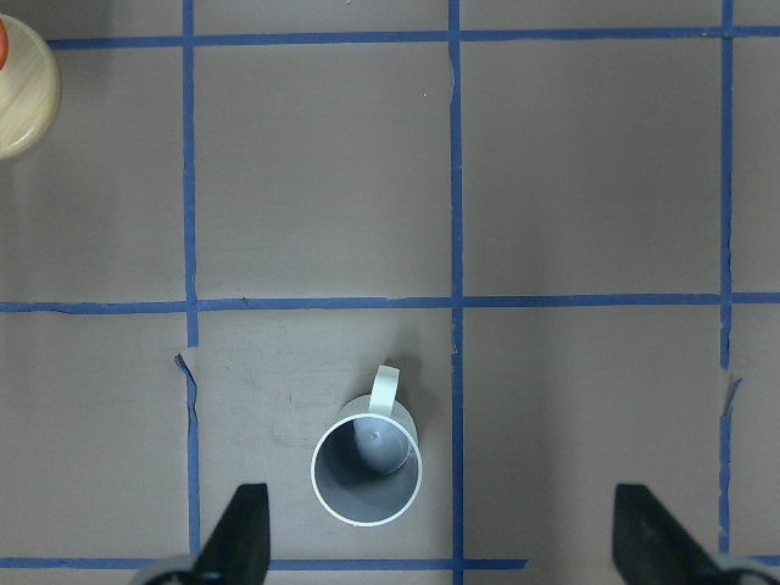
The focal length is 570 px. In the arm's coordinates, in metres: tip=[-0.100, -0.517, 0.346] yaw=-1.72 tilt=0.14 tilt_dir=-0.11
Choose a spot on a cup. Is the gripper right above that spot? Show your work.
Cup: pixel (367, 462)
Going straight down, the gripper lands at: (413, 369)
Offset right in the picture: about -0.044 m
Offset up in the picture: about -0.084 m
Picture right, in the arm's axes = (cos(yaw), sin(yaw)) = (cos(-1.72), sin(-1.72)) = (-0.149, -0.989)
Picture up, in the arm's axes = (-sin(yaw), cos(yaw)) = (0.989, -0.149)
Move = offset right * picture right + offset up * picture up = -0.044 * (-0.149, -0.989) + (-0.084) * (0.989, -0.149) = (-0.077, 0.056) m
Goal = tip + move = (-0.100, -0.517) + (-0.077, 0.056) = (-0.177, -0.461) m
Length of the move = sqrt((-0.077)^2 + 0.056^2) = 0.095 m
Lined up (within 0.02 m)? 0.095 >= 0.02, so no
